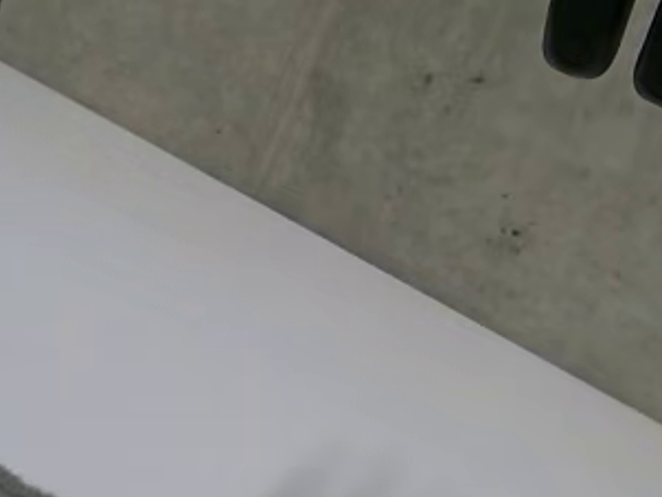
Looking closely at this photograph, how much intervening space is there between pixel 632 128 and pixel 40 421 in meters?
0.454

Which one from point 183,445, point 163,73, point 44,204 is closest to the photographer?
point 183,445

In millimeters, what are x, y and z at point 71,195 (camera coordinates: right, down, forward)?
(-177, -36, 591)

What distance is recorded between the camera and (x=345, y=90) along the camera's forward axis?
69.2 centimetres

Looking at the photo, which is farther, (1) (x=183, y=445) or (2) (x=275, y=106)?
(2) (x=275, y=106)

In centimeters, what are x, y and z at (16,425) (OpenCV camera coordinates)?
(-12.7, 7.2, 34.7)

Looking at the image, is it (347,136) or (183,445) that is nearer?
(183,445)

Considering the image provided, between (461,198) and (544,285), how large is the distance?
9.3cm

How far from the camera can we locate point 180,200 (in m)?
0.664

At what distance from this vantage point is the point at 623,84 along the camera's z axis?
61.5cm

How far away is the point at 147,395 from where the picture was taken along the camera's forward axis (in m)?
0.397

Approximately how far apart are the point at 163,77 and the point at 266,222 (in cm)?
16.5

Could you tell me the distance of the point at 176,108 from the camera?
0.750 meters

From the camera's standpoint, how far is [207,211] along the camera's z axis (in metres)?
0.666

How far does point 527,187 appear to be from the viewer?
2.142 ft

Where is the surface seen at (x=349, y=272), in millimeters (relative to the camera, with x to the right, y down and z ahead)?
(14, 19, 665)

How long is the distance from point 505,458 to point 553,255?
0.215m

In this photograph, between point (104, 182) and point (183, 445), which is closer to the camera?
point (183, 445)

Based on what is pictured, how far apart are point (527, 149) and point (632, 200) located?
84 mm

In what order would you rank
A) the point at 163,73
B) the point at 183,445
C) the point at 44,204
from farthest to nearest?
the point at 163,73
the point at 44,204
the point at 183,445

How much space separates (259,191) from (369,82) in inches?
5.20

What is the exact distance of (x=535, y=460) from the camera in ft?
1.642

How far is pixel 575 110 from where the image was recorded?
2.067ft
